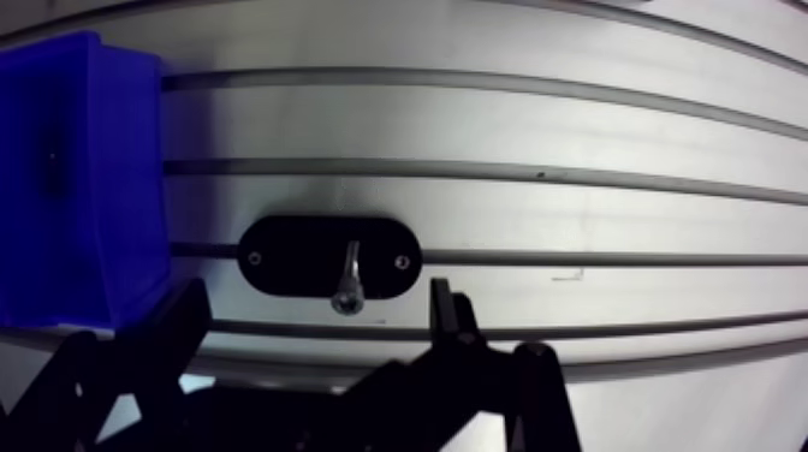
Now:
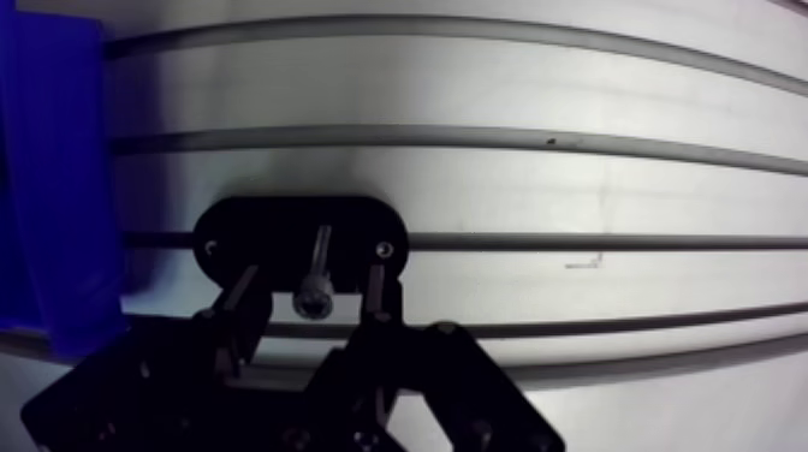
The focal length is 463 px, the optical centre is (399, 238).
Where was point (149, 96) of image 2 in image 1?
[202, 126]
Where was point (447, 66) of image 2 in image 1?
[456, 112]
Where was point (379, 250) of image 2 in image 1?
[397, 263]
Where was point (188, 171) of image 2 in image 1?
[234, 192]
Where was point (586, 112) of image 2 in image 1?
[569, 150]
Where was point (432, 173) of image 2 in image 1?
[441, 200]
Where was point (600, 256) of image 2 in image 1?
[582, 271]
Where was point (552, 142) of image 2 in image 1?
[541, 175]
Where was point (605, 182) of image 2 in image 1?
[585, 208]
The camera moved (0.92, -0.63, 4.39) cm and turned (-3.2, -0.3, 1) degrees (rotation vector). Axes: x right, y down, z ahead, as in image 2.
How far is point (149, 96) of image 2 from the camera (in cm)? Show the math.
In image 1: (202, 126)
Lens distortion: too large to triangulate
Depth ≈ 19.2 cm
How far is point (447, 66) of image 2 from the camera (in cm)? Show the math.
In image 1: (456, 112)
Lens distortion: too large to triangulate
Depth ≈ 19.1 cm
